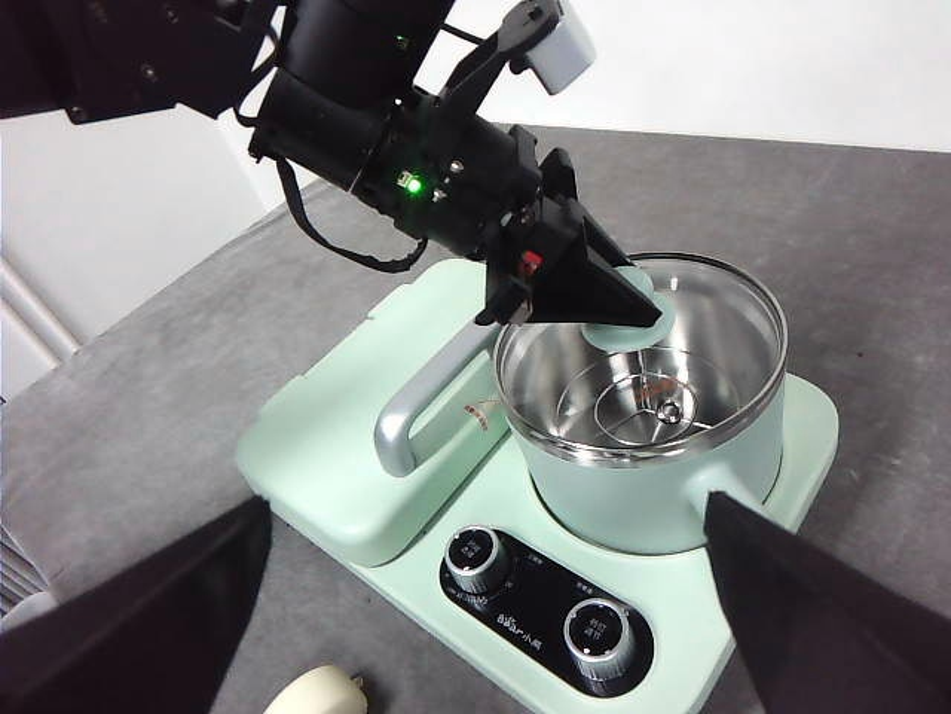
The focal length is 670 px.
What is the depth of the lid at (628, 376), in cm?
36.8
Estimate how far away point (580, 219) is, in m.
0.316
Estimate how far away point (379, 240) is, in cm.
82.2
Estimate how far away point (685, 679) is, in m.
0.321
